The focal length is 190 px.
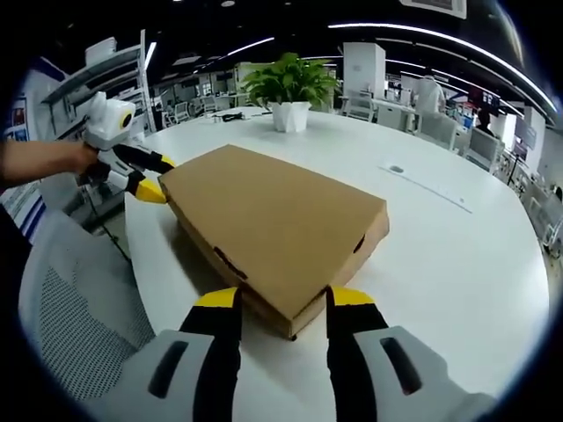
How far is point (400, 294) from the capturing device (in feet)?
0.581

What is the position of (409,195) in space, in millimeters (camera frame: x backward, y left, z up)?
(-338, -278, 28)

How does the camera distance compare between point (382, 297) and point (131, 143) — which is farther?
point (131, 143)

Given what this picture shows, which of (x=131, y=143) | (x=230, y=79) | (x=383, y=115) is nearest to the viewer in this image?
(x=131, y=143)

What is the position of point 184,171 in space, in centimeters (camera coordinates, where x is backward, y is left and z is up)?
(-25.0, 14.9, 5.5)

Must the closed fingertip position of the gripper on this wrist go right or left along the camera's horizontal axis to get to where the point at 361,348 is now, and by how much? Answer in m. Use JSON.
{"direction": "right", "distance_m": 0.017}

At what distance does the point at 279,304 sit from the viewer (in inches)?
3.80

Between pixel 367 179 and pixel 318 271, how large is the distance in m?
0.344

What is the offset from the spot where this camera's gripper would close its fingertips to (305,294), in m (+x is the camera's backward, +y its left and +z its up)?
(0.027, -0.002, 0.004)

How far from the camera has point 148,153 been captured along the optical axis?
246mm

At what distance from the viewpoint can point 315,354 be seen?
5.47 inches

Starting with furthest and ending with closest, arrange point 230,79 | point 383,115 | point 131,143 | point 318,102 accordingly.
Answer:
point 230,79, point 383,115, point 318,102, point 131,143

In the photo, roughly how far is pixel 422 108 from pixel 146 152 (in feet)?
8.958

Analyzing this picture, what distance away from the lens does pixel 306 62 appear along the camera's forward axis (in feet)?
1.782

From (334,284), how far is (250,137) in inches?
26.69

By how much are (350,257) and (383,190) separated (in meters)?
0.298

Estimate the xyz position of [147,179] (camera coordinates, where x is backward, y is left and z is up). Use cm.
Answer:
(-20.3, 18.5, 3.9)

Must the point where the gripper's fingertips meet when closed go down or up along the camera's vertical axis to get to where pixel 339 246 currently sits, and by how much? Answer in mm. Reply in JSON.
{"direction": "up", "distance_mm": 28}

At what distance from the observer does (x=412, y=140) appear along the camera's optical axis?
0.683 m

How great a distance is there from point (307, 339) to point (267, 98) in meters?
0.736

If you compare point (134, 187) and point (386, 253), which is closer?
point (134, 187)

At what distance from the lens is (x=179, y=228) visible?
0.293m

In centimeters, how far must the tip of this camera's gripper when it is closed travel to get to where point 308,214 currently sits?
5.8

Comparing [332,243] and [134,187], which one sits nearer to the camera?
[332,243]

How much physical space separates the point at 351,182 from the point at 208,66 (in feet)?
24.556

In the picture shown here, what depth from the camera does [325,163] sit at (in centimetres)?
46.0

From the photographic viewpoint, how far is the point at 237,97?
4654mm
